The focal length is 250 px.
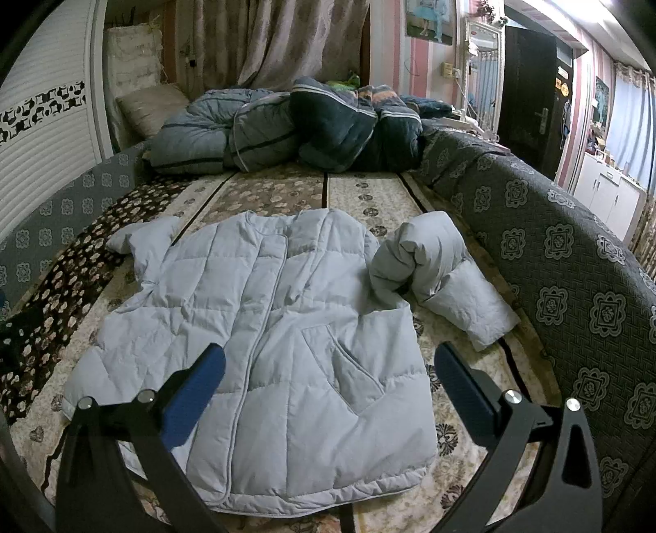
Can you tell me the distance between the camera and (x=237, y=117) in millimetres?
1008

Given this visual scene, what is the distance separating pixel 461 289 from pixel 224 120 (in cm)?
129.3

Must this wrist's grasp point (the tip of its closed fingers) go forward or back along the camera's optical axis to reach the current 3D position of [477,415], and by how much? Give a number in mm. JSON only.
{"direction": "back", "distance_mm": 61}

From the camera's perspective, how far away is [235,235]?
0.553m

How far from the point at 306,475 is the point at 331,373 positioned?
0.428 ft

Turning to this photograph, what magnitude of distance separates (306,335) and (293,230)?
0.292m

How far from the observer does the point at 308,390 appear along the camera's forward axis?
0.850 feet

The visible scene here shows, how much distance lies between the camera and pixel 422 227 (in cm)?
40.2

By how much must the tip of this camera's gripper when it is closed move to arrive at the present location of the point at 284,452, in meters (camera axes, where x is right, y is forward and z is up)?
(-0.045, 0.070, -0.142)

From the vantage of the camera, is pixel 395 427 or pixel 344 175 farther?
pixel 344 175

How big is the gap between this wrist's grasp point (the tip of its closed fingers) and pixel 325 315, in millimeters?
238

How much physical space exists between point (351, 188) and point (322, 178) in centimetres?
14.9

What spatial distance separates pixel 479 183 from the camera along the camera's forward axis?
1.872ft

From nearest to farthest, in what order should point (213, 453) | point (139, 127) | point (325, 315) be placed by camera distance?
point (213, 453)
point (325, 315)
point (139, 127)

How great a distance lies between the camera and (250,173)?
40.37 inches

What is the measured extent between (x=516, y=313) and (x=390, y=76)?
1980mm

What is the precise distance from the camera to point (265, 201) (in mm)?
782

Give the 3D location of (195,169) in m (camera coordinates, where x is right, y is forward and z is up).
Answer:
(-0.650, 1.034, 0.500)

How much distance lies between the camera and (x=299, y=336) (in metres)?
0.330

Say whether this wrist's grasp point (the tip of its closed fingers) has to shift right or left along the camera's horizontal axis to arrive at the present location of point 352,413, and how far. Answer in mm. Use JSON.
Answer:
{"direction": "right", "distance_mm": 25}

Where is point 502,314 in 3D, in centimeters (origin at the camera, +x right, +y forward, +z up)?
(30.3, 36.1, -7.4)

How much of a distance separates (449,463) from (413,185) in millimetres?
860

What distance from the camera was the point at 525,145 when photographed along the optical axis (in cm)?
151.7

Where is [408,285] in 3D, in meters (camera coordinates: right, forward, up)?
(0.152, 0.459, -0.026)

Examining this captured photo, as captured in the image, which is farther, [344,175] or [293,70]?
[293,70]

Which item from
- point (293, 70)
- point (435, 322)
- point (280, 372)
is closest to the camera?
point (280, 372)

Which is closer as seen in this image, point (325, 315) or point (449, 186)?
point (325, 315)
